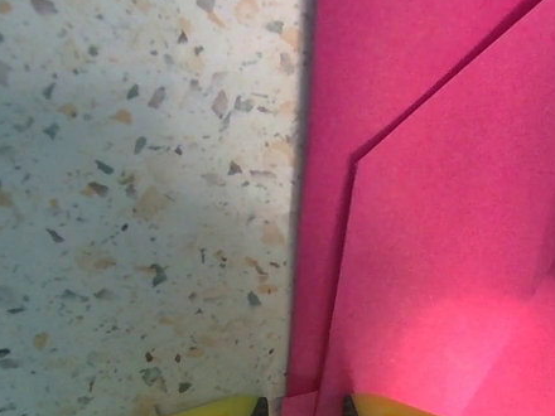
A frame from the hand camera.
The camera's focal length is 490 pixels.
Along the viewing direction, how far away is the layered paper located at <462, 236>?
The layered paper located at <462, 236> sits 0.094 m from the camera.
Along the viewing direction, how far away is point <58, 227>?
Point <58, 227> sits 0.070 m from the camera.
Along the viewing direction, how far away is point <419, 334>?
Point <419, 334> sits 0.098 m from the camera.
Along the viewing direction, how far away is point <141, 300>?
Point <141, 300> sits 0.077 m from the camera.
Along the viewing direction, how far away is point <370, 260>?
Point <370, 260> sits 0.088 m from the camera.
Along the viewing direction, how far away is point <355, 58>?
Point <355, 58> sits 0.078 m from the camera.
